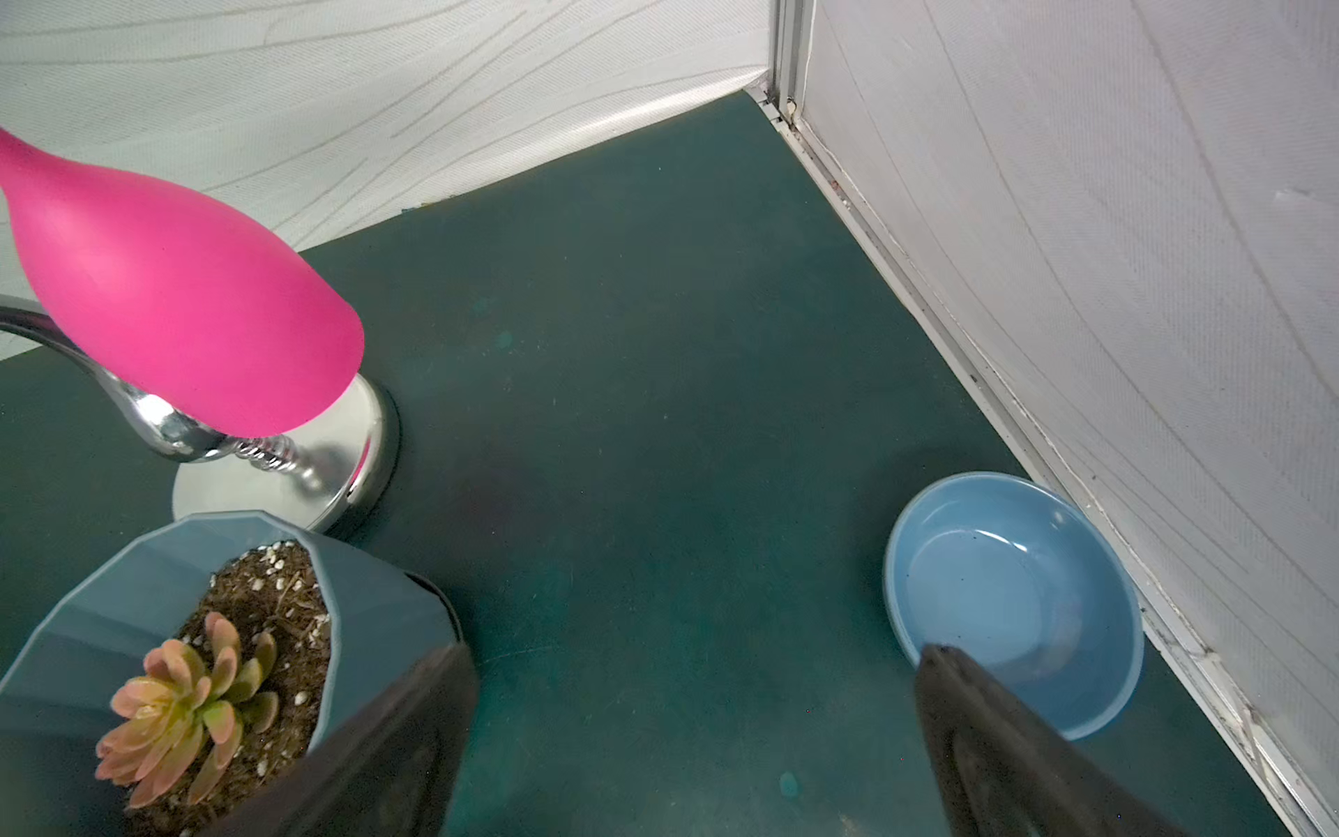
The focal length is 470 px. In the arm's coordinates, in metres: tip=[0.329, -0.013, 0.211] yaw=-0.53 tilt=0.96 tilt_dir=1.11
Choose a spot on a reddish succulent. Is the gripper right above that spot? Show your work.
Reddish succulent: at (188, 702)
Going straight down, the gripper lands at: (717, 683)
Gap right in the picture ≈ -0.212 m
Gap up in the picture ≈ -0.008 m
Picture right, in the arm's axes = (cos(yaw), sin(yaw)) = (cos(-0.53), sin(-0.53)) = (0.863, -0.506)
Picture up, in the arm's axes = (-sin(yaw), cos(yaw)) = (0.506, 0.863)
Move = gap right × picture right + gap up × picture up = -0.212 × (0.863, -0.506) + (-0.008) × (0.506, 0.863) = (-0.187, 0.100) m
Target = tip + move = (0.329, -0.013) + (-0.187, 0.100) = (0.142, 0.087) m
Length of the move = √((-0.187)² + 0.100²) = 0.212 m
Lined up (within 0.02 m)? 0.212 ≥ 0.02, so no
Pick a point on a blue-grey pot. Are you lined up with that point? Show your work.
Blue-grey pot: at (132, 602)
Going straight down, the gripper lands at: (717, 683)
Gap right in the picture ≈ -0.254 m
Gap up in the picture ≈ 0.026 m
Picture right, in the arm's axes = (cos(yaw), sin(yaw)) = (cos(-0.53), sin(-0.53)) = (0.863, -0.506)
Picture up, in the arm's axes = (-sin(yaw), cos(yaw)) = (0.506, 0.863)
Move = gap right × picture right + gap up × picture up = -0.254 × (0.863, -0.506) + 0.026 × (0.506, 0.863) = (-0.206, 0.151) m
Target = tip + move = (0.329, -0.013) + (-0.206, 0.151) = (0.123, 0.138) m
Length of the move = √((-0.206)² + 0.151²) = 0.255 m
Lined up (within 0.02 m)? 0.255 ≥ 0.02, so no
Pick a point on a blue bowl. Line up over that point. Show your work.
Blue bowl: at (1006, 579)
Going straight down, the gripper lands at: (717, 683)
Gap right in the picture ≈ 0.170 m
Gap up in the picture ≈ 0.052 m
Picture right, in the arm's axes = (cos(yaw), sin(yaw)) = (cos(-0.53), sin(-0.53)) = (0.863, -0.506)
Picture up, in the arm's axes = (-sin(yaw), cos(yaw)) = (0.506, 0.863)
Move = gap right × picture right + gap up × picture up = 0.170 × (0.863, -0.506) + 0.052 × (0.506, 0.863) = (0.173, -0.041) m
Target = tip + move = (0.329, -0.013) + (0.173, -0.041) = (0.502, -0.054) m
Length of the move = √(0.173² + (-0.041)²) = 0.178 m
Already lined up (within 0.02 m)? 0.178 ≥ 0.02, so no
